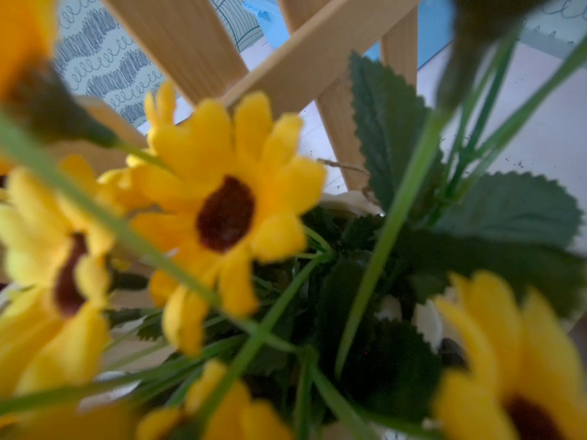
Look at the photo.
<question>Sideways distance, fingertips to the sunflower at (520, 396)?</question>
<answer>Something like 5 centimeters to the right.</answer>
